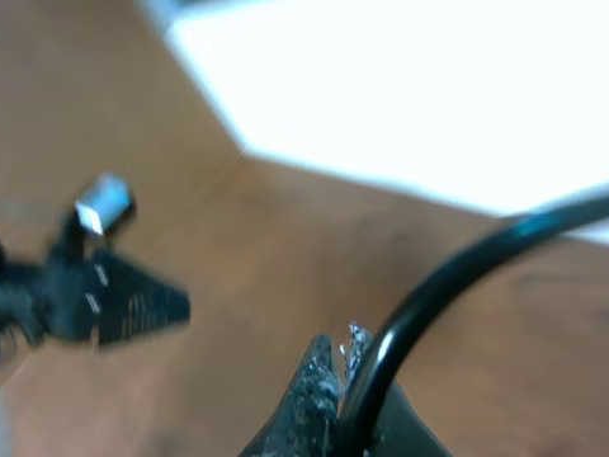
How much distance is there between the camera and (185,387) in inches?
27.18

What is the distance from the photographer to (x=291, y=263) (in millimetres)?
773

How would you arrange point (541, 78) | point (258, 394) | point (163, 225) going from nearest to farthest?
point (541, 78), point (258, 394), point (163, 225)

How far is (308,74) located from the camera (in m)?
0.685

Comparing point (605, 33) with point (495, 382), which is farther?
point (495, 382)

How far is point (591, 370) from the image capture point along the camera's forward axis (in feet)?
1.404

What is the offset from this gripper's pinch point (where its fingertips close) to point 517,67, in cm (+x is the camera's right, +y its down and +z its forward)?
(21.9, -20.5, 32.5)

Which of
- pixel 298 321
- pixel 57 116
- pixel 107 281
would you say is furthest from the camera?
pixel 57 116

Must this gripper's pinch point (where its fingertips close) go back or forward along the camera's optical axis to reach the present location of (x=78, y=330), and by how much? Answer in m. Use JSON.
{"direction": "forward", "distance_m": 0.208}

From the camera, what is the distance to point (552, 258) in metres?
0.534

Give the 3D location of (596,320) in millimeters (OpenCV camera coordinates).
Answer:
(343, 108, 458)

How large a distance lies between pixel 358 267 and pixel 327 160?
10.90 inches

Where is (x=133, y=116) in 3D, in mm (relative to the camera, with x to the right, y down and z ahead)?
(-386, -256, 961)

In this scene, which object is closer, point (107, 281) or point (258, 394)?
point (107, 281)

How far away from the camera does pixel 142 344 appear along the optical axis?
0.816 metres

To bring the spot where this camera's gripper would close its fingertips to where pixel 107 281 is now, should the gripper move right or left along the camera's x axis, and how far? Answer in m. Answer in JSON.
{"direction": "left", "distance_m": 0.153}

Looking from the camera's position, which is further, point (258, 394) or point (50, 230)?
point (50, 230)

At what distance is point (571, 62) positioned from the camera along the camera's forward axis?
14.85 inches

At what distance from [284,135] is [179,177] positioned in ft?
1.040

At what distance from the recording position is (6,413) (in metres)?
0.874

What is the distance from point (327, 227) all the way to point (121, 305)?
511 millimetres

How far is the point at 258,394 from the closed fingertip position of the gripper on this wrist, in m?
0.567

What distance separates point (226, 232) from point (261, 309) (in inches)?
10.50

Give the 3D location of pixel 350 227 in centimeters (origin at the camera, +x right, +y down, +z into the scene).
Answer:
(8.7, -0.1, 76.2)

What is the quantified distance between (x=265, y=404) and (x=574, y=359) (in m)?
0.405

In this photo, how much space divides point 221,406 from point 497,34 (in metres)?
0.613

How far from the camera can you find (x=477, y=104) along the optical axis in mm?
491
